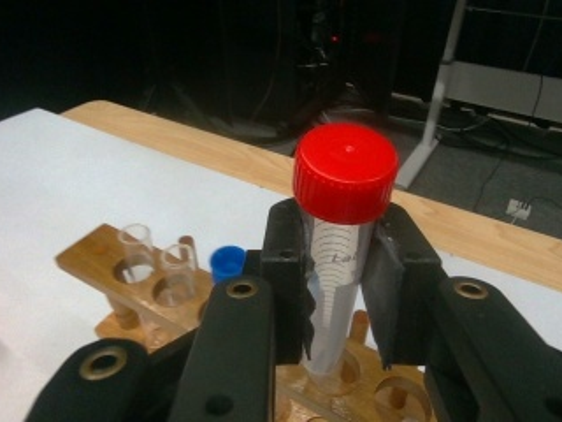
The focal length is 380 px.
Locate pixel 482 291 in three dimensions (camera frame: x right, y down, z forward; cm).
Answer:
(3.6, 1.4, 6.7)

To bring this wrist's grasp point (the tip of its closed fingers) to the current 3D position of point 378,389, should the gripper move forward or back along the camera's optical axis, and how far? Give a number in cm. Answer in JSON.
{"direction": "forward", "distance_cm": 4.6}

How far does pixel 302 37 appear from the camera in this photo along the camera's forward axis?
179.5 cm

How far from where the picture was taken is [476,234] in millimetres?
378

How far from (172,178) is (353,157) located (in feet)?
1.260

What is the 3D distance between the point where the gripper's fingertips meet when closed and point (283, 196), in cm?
29.0

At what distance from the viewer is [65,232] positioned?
36.2cm

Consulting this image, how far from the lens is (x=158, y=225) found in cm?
36.8

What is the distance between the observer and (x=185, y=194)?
15.97 inches

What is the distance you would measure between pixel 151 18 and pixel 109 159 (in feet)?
3.968

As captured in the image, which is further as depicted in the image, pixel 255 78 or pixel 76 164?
pixel 255 78

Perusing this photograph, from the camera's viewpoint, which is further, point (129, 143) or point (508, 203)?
point (508, 203)

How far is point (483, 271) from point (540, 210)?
1321 mm

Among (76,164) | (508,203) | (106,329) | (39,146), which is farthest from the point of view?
(508,203)

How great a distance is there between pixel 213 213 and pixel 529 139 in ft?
6.211

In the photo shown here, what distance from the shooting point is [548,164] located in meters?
1.598

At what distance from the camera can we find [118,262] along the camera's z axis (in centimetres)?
21.4

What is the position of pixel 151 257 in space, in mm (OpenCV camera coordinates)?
(-68, 25, 204)

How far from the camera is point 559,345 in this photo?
0.261m

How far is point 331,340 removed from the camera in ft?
0.344

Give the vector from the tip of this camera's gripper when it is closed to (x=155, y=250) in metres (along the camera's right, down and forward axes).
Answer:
(-0.085, 0.016, 0.108)

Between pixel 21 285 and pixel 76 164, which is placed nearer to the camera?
pixel 21 285

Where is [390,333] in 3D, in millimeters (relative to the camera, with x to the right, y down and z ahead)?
(23, 25, 79)

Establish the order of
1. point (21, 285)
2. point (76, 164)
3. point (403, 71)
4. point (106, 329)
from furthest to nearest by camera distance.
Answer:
1. point (403, 71)
2. point (76, 164)
3. point (21, 285)
4. point (106, 329)

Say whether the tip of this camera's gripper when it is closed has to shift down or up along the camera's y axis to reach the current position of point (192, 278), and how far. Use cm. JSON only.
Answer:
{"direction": "down", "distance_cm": 2.7}

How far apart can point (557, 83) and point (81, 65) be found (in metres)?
1.678

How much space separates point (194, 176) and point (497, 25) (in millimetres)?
1648
